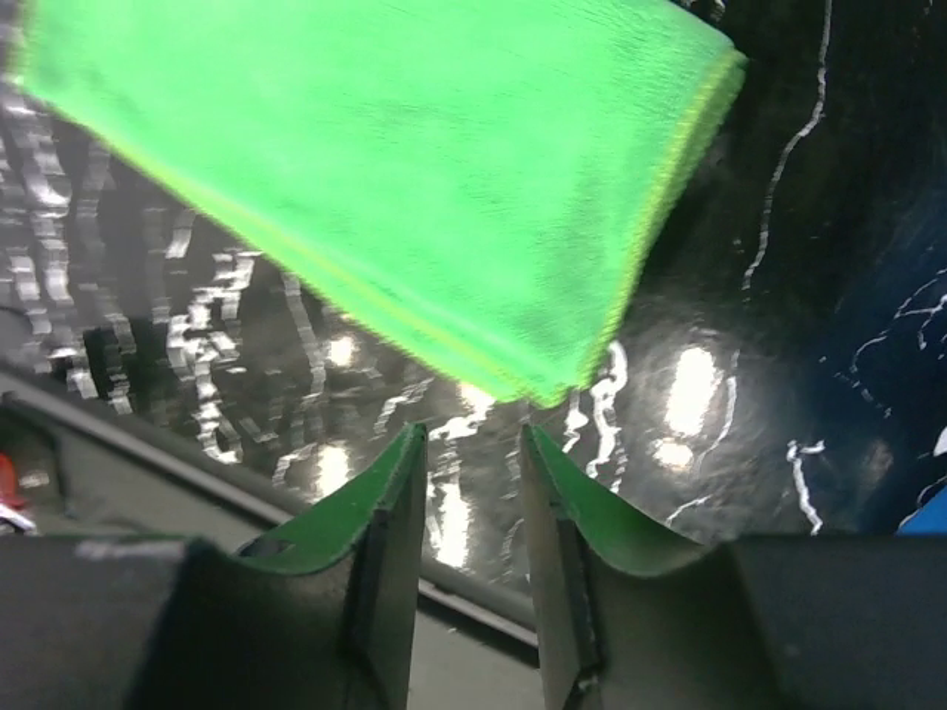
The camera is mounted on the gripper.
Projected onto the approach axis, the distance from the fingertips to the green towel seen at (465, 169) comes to 110mm.
